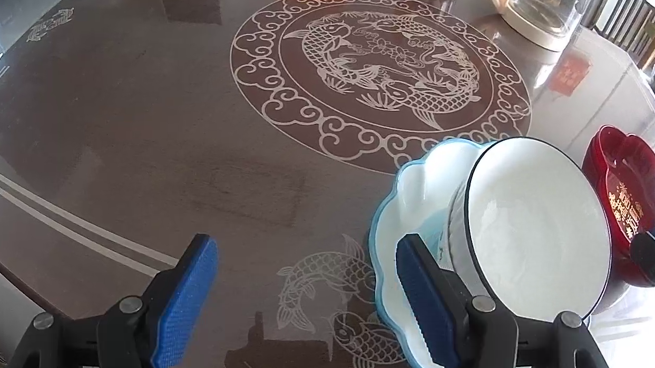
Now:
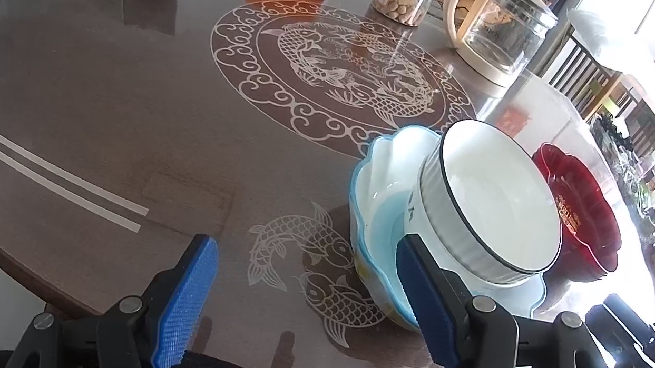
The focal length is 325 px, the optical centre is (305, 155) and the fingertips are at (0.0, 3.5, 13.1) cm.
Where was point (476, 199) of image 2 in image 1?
[519, 224]
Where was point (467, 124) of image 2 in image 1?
[506, 142]
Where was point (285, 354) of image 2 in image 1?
out of view
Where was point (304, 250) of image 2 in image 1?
[334, 288]
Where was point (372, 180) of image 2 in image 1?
[402, 213]
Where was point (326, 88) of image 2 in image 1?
[358, 93]
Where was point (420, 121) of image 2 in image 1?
[464, 117]
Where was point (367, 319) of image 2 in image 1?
[398, 355]
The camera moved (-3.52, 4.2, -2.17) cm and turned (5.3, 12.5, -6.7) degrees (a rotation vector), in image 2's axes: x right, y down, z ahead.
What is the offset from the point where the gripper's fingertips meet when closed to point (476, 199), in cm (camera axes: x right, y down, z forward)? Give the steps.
In image 1: (519, 224)
Lens distortion: too large to triangulate
Depth ≈ 20.0 cm
Right of the camera ≈ 11.7 cm
Down from the camera ≈ 3.0 cm
From the fingertips = (right, down, depth) - fingertips = (11.7, 3.0, 20.0) - (0.0, 3.5, 13.1) = (11.7, -0.5, 6.9) cm
Between the fingers? no
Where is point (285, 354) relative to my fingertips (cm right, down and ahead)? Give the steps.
In image 1: out of view, so can't triangulate
Depth ≈ 16.5 cm
Right of the camera ≈ -1.2 cm
Down from the camera ≈ 11.7 cm
From the fingertips = (right, down, depth) - fingertips = (-1.2, 11.7, 16.5) - (0.0, 3.5, 13.1) = (-1.2, 8.2, 3.4) cm
Between the fingers? no
